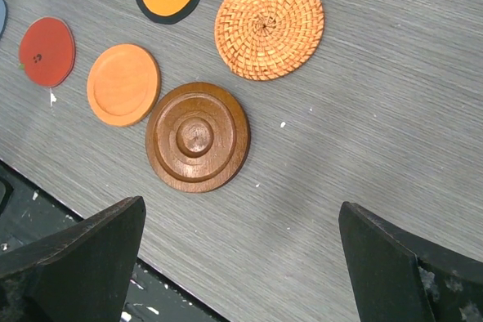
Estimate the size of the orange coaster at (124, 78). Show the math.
Physical span ≈ 8.8 cm
Opposite edges: (123, 44), (123, 125)
Span in the image = 125 − 44 = 81 px
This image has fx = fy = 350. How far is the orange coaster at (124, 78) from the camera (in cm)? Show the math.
Depth = focal length × physical span / span in the image = 350 × 8.8 / 81 = 38.0 cm
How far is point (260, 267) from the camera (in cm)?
33.3
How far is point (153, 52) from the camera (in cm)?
37.8
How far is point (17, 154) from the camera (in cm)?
42.5
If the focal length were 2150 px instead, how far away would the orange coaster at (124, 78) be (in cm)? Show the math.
Depth = focal length × physical span / span in the image = 2150 × 8.8 / 81 = 233.6 cm
